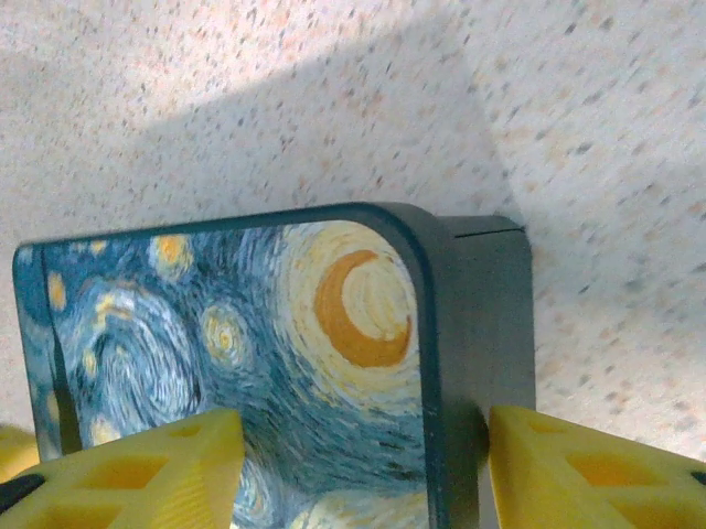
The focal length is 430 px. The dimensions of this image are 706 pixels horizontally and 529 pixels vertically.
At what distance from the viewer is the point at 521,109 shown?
0.407ft

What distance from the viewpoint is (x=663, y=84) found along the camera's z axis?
4.13 inches

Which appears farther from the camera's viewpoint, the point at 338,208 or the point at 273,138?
the point at 273,138

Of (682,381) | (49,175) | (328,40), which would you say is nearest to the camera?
(682,381)

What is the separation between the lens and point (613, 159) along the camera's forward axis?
4.44 inches

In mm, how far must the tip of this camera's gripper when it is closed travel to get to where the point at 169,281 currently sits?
56

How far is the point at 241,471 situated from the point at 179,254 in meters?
0.051

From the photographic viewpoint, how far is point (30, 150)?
1.054 ft

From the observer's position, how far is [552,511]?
6.2 cm

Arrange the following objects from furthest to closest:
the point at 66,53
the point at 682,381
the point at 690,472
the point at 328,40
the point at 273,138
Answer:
the point at 66,53 → the point at 273,138 → the point at 328,40 → the point at 682,381 → the point at 690,472

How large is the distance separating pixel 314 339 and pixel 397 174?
0.285 feet

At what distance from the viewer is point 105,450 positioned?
0.236ft

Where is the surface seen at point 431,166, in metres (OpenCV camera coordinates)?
(0.025, -0.034, 0.142)

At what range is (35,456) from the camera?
0.588 feet

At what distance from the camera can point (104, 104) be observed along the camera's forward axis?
0.831 feet

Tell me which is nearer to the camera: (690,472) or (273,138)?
(690,472)

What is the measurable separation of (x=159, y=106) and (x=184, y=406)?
176 mm

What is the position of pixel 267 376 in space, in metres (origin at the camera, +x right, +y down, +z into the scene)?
(-0.018, 0.022, 0.088)

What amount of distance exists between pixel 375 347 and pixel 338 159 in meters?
0.106

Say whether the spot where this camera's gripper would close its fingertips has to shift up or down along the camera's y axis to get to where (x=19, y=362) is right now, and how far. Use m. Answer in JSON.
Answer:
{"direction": "down", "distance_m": 0.050}

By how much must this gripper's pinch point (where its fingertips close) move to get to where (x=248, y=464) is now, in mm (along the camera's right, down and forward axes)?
(-25, 9, 2)

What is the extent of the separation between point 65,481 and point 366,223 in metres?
0.060

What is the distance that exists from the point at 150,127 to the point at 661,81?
0.736 feet

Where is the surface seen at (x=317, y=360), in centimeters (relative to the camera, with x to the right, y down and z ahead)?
(-0.7, 1.7, 7.9)

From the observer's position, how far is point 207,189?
0.681 feet

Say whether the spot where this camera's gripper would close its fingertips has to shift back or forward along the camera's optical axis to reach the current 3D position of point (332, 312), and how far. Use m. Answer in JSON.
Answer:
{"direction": "back", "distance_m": 0.017}

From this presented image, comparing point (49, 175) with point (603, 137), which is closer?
point (603, 137)
